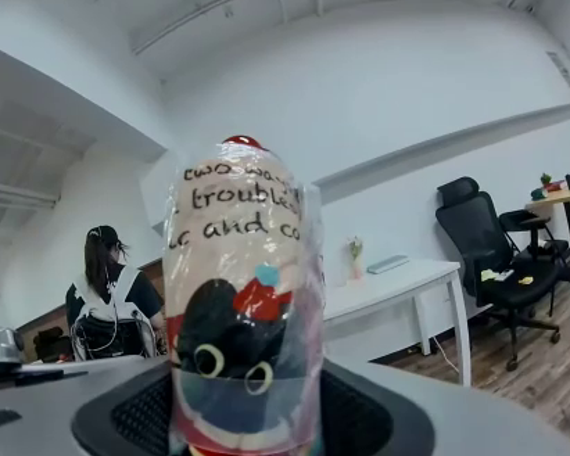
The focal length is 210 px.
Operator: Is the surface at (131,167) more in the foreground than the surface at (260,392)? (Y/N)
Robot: N.
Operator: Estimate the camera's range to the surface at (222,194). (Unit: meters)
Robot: 0.09
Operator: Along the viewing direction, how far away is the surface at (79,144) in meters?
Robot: 1.83
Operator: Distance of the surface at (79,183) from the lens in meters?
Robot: 1.84
